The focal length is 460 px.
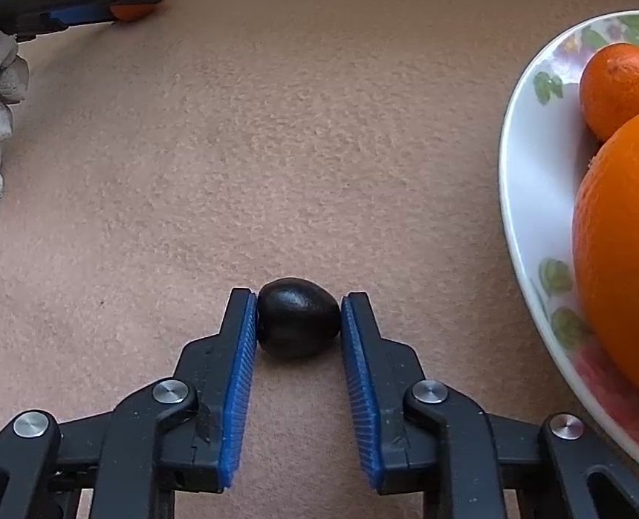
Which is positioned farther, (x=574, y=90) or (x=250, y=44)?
(x=250, y=44)

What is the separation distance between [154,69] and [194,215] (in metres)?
0.111

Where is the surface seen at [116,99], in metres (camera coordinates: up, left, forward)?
(0.083, 0.108, 0.215)

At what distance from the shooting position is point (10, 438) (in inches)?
2.49

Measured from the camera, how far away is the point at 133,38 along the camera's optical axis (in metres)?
0.245

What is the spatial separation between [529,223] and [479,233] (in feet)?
0.103

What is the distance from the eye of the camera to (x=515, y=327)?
12.1cm

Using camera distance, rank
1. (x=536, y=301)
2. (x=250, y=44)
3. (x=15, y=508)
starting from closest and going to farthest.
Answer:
(x=15, y=508)
(x=536, y=301)
(x=250, y=44)

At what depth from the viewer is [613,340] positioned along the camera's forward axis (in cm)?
7.8

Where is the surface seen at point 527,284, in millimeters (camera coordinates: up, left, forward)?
(-7, -48, 98)

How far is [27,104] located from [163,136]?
129 millimetres

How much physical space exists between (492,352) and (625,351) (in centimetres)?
4.7

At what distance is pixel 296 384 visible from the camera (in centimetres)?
12.6

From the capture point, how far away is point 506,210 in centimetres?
10.7

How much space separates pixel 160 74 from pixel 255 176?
0.101m

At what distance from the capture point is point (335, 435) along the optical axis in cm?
11.6

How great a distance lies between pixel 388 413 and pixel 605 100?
4.04 inches

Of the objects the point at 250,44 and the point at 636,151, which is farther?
the point at 250,44

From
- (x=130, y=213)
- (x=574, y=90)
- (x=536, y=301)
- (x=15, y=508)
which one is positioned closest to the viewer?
(x=15, y=508)

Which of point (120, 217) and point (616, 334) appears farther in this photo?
point (120, 217)

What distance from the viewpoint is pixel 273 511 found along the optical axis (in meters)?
0.108

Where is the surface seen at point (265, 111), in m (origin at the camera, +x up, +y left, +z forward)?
(0.062, 0.023, 0.185)

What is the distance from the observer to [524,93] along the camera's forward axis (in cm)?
12.4
